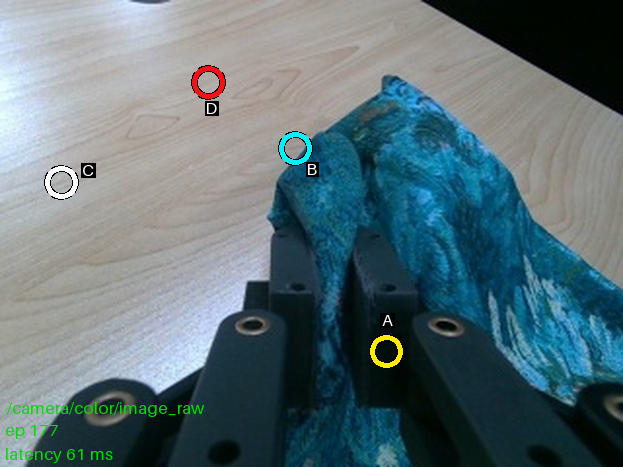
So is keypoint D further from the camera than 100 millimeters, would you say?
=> Yes.
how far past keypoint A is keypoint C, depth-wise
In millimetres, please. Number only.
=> 94
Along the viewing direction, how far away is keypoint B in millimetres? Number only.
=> 229
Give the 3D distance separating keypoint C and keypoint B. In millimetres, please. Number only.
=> 115
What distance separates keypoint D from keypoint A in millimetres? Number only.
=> 214
